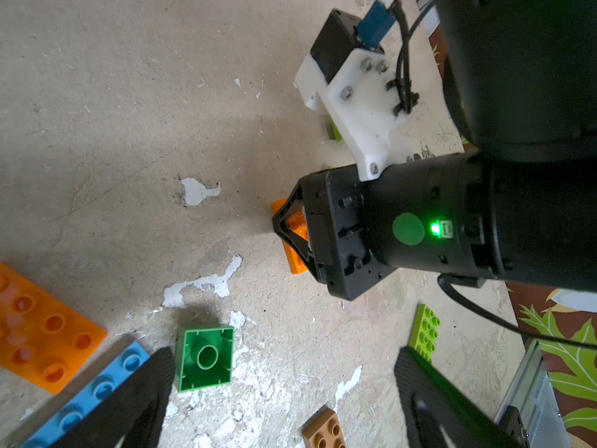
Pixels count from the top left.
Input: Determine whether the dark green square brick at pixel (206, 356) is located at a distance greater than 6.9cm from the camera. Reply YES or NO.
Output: YES
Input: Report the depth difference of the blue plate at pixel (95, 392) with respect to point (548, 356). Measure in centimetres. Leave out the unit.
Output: -41.7
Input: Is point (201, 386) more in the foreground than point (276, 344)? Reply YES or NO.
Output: YES
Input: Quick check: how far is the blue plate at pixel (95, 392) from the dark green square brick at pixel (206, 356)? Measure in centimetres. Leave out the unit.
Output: 5.6
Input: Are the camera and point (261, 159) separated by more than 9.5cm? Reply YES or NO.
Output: YES
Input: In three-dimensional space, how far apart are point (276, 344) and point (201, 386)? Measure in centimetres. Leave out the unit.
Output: 7.0
